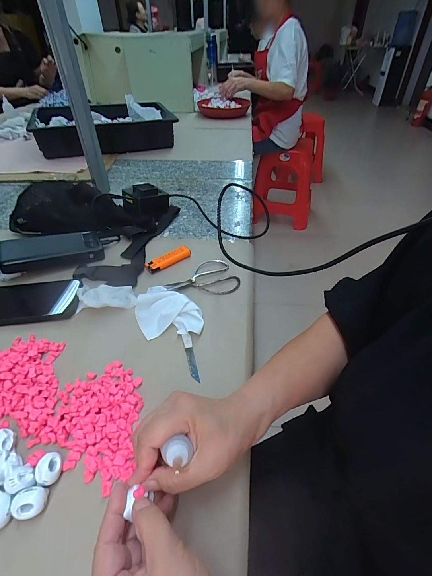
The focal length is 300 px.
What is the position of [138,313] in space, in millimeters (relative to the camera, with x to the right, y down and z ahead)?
(-112, 36, 427)

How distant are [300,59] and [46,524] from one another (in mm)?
1996

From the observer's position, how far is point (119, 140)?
3.148 feet

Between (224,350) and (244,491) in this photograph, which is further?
(224,350)

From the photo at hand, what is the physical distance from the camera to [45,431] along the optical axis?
30.1 cm

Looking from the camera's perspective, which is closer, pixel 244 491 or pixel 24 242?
pixel 244 491

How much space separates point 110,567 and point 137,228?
49.4cm

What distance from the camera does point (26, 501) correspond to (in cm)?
24.7

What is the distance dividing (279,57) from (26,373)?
5.984ft

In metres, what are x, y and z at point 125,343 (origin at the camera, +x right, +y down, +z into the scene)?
(-0.119, 0.073, 0.391)

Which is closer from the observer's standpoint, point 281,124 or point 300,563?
point 300,563

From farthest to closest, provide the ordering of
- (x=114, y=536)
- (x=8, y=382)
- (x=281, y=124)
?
(x=281, y=124) > (x=8, y=382) > (x=114, y=536)

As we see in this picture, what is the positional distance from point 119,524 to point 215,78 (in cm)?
271.0

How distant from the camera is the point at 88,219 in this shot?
0.59 meters

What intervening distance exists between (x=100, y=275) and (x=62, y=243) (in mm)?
95

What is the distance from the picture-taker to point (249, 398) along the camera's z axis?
27.8cm

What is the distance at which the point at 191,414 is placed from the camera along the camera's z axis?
0.24 m

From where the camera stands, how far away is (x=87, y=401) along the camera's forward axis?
1.031 ft

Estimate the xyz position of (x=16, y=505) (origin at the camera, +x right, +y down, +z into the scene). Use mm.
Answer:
(-165, 180, 246)

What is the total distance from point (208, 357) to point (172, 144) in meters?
0.92

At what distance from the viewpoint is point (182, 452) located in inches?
8.51

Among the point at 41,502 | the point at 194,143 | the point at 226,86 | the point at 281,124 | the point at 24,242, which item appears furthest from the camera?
the point at 281,124

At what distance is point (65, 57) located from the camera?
58.9 centimetres
